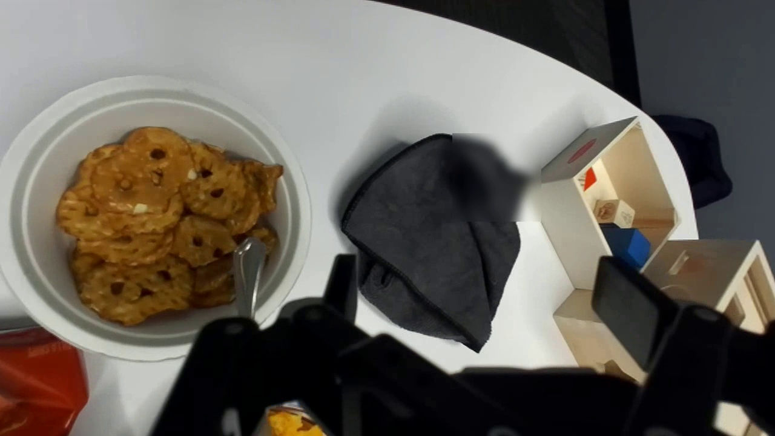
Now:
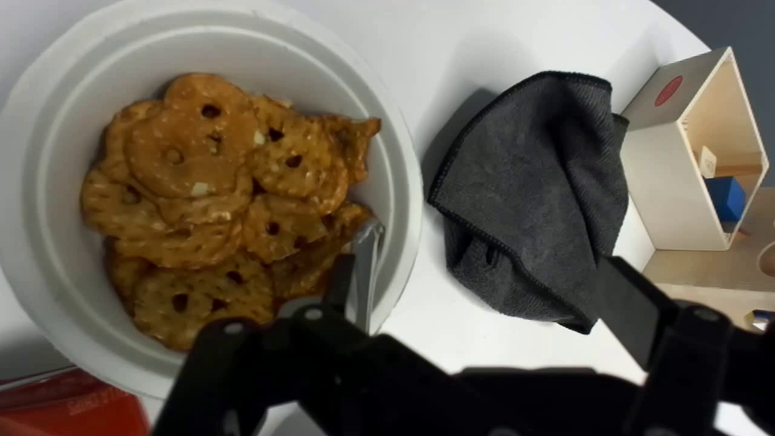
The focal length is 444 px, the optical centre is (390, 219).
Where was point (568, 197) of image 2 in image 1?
[466, 235]
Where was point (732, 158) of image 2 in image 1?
[649, 212]
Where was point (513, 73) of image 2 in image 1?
[428, 131]
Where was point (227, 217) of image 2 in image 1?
[160, 230]
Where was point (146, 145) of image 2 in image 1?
[105, 175]
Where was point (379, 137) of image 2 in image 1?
[282, 178]
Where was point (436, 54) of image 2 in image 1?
[363, 114]
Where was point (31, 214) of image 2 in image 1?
[15, 217]
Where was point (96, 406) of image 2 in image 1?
[47, 353]
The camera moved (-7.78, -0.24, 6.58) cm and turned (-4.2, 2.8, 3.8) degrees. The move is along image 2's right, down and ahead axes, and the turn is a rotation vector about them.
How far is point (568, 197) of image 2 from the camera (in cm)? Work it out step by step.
Same point in image 1: (466, 235)
Lens distortion: small
Corrected for the turn = (466, 235) rotated by (4.2, -2.8, -3.8) degrees = (444, 198)
Parallax in x = 444 - 568 = -124 px
Pixels from centre = 444 - 390 = 54 px
Depth = (focal length × move right - pixels from centre × move ahead) / parallax = (444 × (-7.78) - 54 × 6.58) / (-124) = (-3454.32 - 355.32) / (-124) = -3809.64 / (-124) = 30.7 cm
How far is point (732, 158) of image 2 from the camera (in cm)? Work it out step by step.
Same point in image 1: (649, 212)
Lens distortion: small
Corrected for the turn = (649, 212) rotated by (4.2, -2.8, -3.8) degrees = (620, 164)
Parallax in x = 620 - 732 = -112 px
Pixels from centre = 620 - 390 = 230 px
Depth = (focal length × move right - pixels from centre × move ahead) / parallax = (444 × (-7.78) - 230 × 6.58) / (-112) = (-3454.32 - 1513.4) / (-112) = -4967.72 / (-112) = 44.4 cm
